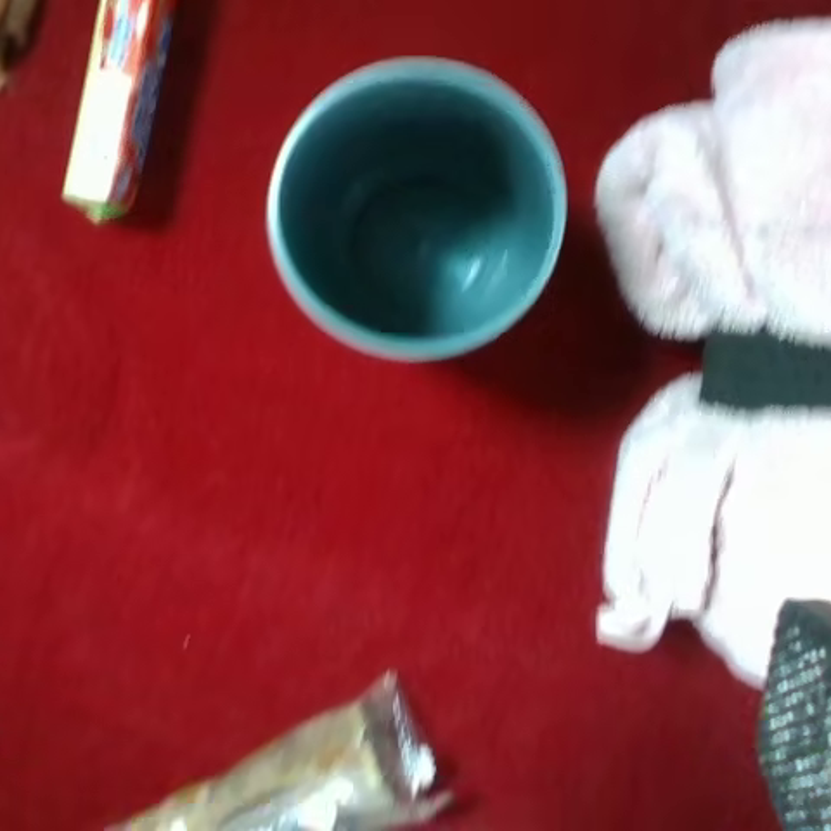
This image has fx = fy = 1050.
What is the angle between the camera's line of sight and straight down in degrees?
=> 5
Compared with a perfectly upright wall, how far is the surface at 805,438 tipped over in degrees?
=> 55
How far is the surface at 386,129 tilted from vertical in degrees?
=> 5
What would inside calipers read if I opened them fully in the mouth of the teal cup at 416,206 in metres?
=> 0.066
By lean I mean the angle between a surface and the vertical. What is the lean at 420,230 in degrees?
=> 86
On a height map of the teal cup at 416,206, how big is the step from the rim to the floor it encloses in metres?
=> 0.114
